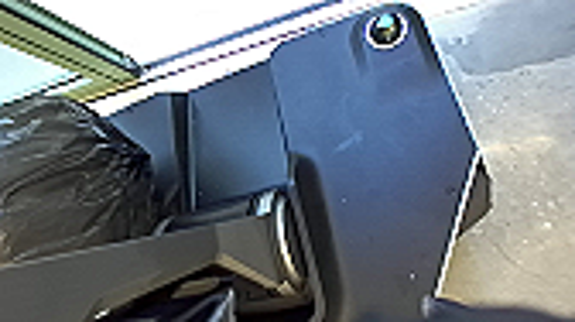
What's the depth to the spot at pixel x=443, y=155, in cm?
38.7 centimeters
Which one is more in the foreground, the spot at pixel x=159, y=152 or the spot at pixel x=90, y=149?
the spot at pixel x=90, y=149
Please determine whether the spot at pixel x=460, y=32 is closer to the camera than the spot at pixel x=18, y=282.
no
